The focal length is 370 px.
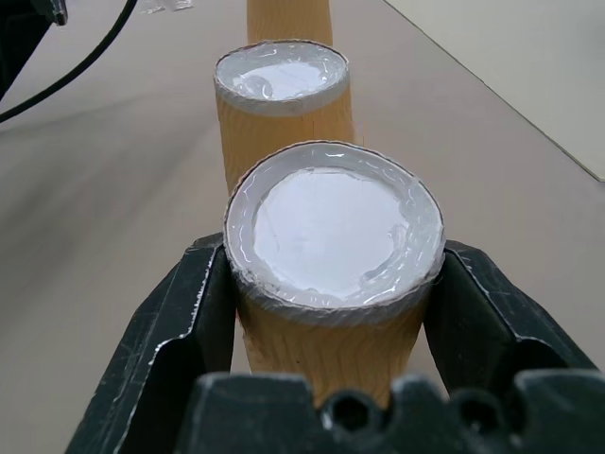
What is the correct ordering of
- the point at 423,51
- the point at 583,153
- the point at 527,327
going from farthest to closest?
the point at 423,51, the point at 583,153, the point at 527,327

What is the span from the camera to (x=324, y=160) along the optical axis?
0.323ft

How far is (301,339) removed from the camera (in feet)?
0.242

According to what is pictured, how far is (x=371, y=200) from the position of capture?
88mm

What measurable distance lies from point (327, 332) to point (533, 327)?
1.37 inches

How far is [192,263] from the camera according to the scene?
79 mm

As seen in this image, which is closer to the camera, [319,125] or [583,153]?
[319,125]

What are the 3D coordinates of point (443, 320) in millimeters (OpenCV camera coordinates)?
(32, 21, 82)

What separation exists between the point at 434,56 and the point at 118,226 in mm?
307

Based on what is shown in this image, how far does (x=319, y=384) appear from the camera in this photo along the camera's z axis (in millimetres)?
81

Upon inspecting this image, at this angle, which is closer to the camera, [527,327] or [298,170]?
[527,327]

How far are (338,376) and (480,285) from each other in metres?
0.035

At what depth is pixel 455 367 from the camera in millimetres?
77

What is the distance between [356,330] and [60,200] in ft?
0.739

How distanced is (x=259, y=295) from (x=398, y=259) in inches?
1.13

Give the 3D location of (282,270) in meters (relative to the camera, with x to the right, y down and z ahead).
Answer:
(-0.003, 0.009, 0.076)

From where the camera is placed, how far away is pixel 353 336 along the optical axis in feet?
0.235

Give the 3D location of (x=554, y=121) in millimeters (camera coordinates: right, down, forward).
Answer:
(179, -72, 261)

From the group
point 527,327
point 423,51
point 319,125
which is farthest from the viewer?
point 423,51

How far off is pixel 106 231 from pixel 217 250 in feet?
0.496

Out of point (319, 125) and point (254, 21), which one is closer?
point (319, 125)

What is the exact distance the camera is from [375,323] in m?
0.071

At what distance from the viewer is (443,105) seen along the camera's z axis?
28.5 cm
